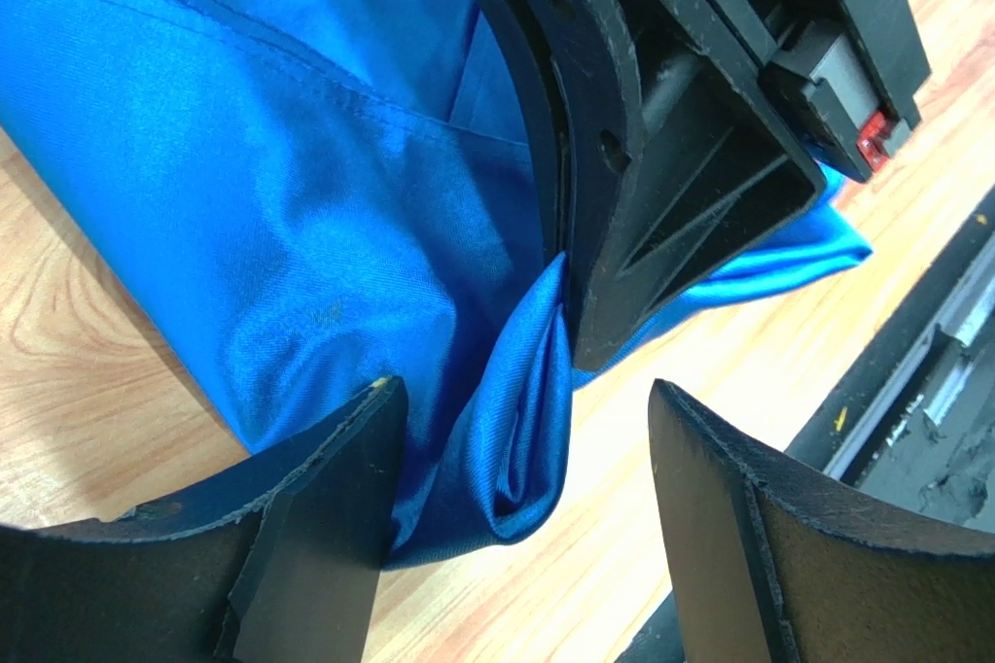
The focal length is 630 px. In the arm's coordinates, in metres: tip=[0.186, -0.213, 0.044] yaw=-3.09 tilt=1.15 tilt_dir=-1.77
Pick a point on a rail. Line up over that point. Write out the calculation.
Rail: at (950, 329)
Where the gripper would land: (526, 399)
Offset right in the picture ~ 0.282 m
Offset up in the picture ~ 0.053 m
Picture right, in the arm's axes = (cos(yaw), sin(yaw)) = (cos(-3.09), sin(-3.09)) = (-0.999, -0.052)
Picture up, in the arm's axes = (-sin(yaw), cos(yaw)) = (0.052, -0.999)
Move = offset right * picture right + offset up * picture up = 0.282 * (-0.999, -0.052) + 0.053 * (0.052, -0.999) = (-0.279, -0.068) m
New position = tip + move = (0.186, -0.213) + (-0.279, -0.068) = (-0.093, -0.281) m
Length of the move = sqrt((-0.279)**2 + (-0.068)**2) = 0.287 m
Lined up before moving (within 0.02 m)? 0.287 >= 0.02, so no
